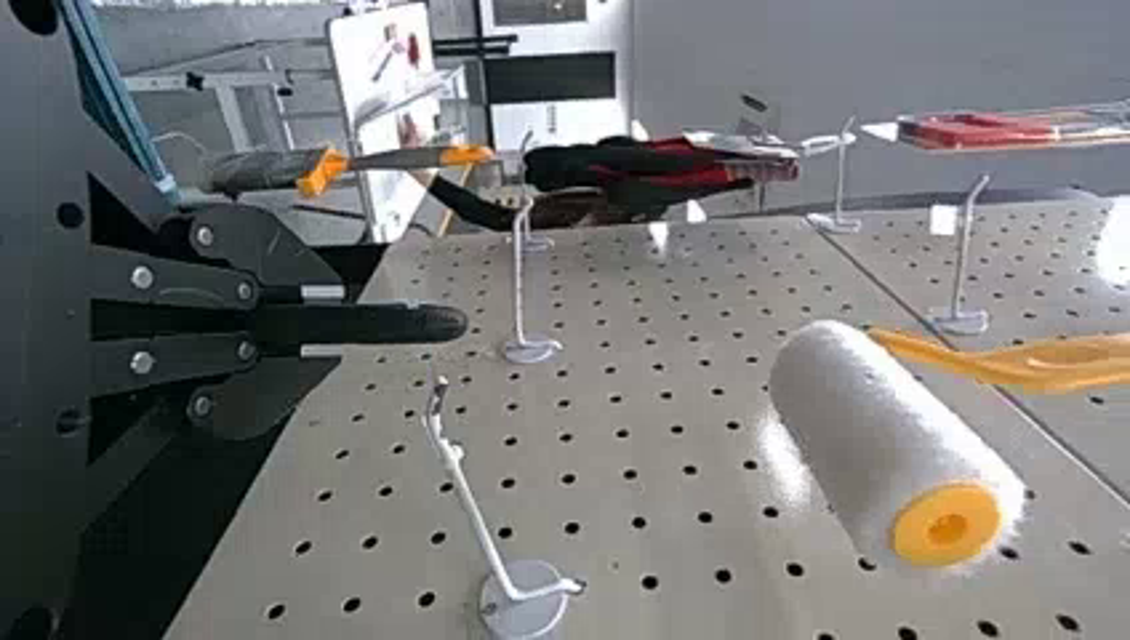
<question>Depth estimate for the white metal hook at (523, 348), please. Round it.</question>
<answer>37 cm.</answer>
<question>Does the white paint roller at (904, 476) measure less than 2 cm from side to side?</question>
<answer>No.</answer>
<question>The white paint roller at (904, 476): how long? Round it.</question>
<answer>8 cm.</answer>
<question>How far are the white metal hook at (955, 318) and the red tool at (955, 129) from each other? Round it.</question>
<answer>20 cm.</answer>
